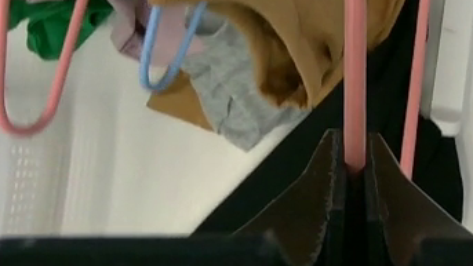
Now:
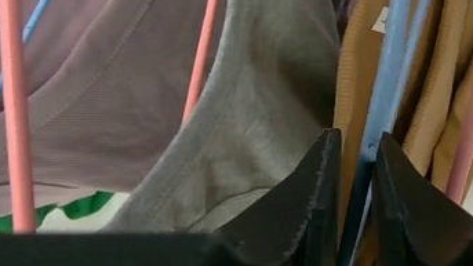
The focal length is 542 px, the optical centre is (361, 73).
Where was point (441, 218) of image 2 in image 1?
on the gripper
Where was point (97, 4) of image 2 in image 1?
out of view
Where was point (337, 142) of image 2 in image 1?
on the gripper
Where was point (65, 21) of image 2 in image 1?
out of view
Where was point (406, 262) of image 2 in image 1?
on the gripper
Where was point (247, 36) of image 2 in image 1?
out of view
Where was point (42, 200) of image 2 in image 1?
out of view
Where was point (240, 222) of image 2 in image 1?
on the gripper
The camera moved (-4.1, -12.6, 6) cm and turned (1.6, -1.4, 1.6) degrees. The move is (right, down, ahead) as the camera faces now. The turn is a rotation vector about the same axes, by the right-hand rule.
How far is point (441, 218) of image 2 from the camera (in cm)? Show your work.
Same point in image 1: it moves with the camera, so can't triangulate
Depth by eye ≈ 8.7 cm
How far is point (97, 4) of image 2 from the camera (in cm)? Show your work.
Same point in image 1: out of view, so can't triangulate
Depth by eye ≈ 25.9 cm
